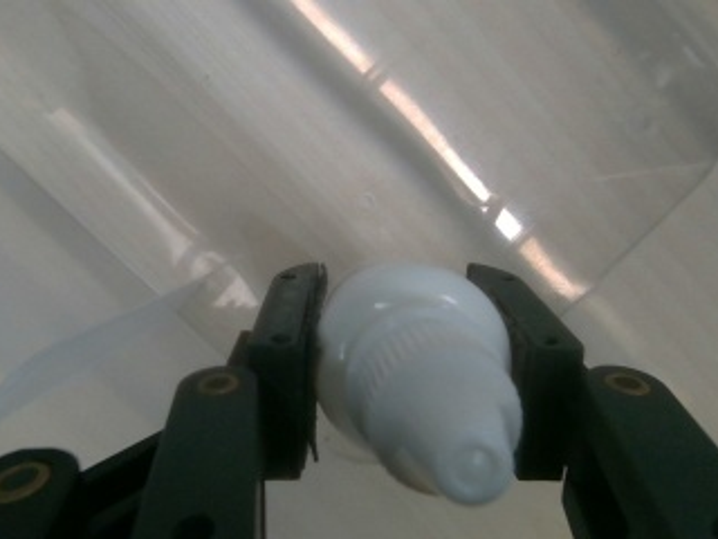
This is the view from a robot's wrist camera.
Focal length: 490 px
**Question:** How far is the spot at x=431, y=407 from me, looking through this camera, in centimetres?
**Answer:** ~6.2 cm

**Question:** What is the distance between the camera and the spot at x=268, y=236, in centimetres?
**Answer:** ~15.9 cm

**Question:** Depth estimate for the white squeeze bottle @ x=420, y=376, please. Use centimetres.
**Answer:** ~6.6 cm

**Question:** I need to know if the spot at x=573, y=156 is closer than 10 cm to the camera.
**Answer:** no

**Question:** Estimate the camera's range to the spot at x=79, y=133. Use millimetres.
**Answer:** ~152 mm

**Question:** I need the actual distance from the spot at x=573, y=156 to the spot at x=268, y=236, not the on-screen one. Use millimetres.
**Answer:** ~102 mm

